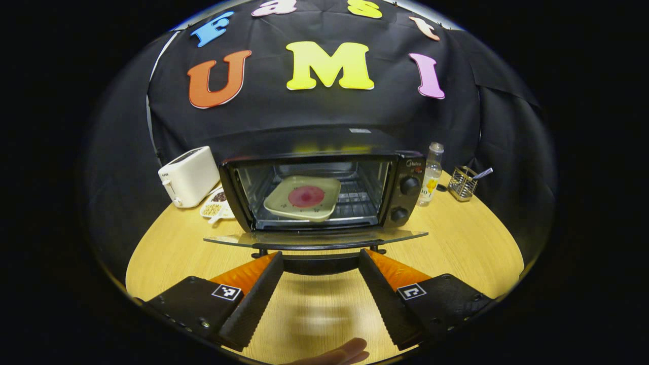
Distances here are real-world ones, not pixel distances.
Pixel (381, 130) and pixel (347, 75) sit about 287 millimeters from each other.
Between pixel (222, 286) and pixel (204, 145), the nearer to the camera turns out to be pixel (222, 286).
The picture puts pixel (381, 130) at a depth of 580 millimeters.
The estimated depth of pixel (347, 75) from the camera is 476 millimeters.
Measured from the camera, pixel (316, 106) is 538 millimeters away.
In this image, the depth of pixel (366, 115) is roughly 554 millimeters.
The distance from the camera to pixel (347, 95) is 517 millimeters.
